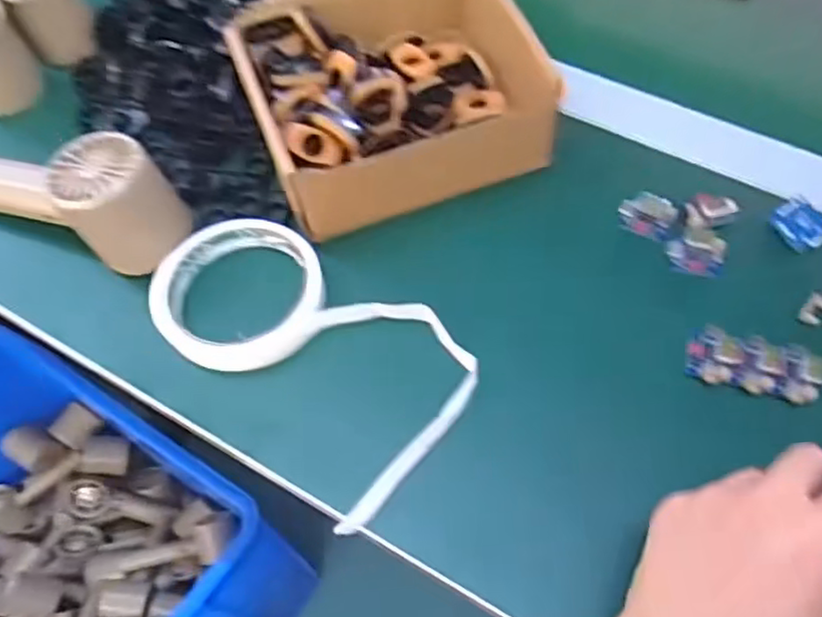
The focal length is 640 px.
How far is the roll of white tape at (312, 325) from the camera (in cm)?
35.7
